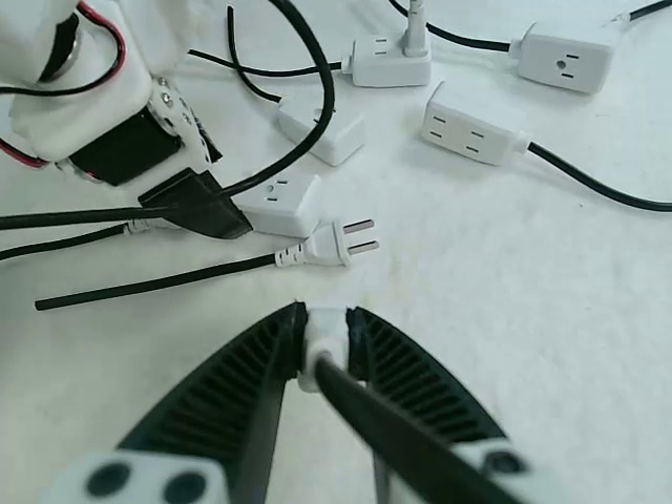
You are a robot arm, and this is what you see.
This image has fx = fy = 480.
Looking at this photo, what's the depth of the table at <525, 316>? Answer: Its depth is about 0.208 m.
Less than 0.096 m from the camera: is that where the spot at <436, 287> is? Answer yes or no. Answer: no
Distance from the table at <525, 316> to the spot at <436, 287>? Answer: Best guess: 0.040 m.
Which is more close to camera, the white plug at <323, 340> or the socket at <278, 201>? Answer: The white plug is in front.
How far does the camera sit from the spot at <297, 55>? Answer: I'd estimate 0.311 m.
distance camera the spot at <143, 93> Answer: The spot at <143, 93> sits about 0.157 m away.
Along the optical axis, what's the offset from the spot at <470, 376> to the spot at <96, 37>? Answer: -0.051 m, approximately.
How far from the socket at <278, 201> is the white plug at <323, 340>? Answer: ~0.118 m
